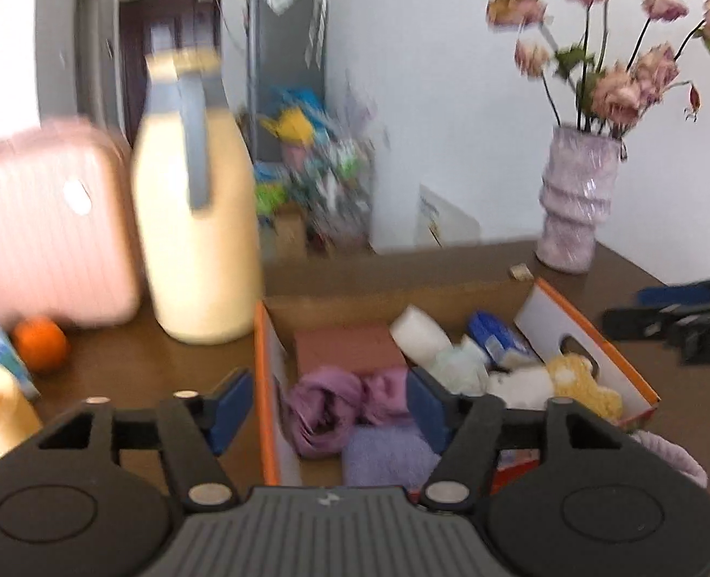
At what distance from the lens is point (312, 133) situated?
238.4 cm

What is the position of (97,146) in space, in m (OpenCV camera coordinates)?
(-0.274, -0.151, 0.353)

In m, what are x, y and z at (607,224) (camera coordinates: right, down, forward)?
(0.563, -0.135, 0.770)

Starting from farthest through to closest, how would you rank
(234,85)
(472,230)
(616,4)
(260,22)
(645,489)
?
(234,85)
(260,22)
(472,230)
(616,4)
(645,489)

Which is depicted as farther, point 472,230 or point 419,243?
point 419,243

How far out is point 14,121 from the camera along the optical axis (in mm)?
1713

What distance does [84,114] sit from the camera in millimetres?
2891

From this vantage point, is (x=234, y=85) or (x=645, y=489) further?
(x=234, y=85)

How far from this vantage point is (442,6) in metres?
1.21

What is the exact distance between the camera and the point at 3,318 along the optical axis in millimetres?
373

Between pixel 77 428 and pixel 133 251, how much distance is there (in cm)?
40.8

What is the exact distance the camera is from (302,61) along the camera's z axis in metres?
2.63

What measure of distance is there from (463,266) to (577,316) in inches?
10.36

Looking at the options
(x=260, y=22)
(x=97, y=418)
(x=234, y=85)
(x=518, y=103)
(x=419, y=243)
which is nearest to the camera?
(x=97, y=418)

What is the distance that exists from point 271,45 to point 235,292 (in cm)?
275.6

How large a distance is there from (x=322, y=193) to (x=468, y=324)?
184.5 centimetres

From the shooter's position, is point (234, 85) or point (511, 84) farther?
point (234, 85)

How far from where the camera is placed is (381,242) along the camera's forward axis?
2.12m

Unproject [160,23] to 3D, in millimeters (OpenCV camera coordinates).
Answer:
(-2109, -2935, 3400)

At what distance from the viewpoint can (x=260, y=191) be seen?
105.20 inches

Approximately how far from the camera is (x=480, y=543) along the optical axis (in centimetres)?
4.7

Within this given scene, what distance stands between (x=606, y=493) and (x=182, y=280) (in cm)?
42.3

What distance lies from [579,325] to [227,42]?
15.180 ft
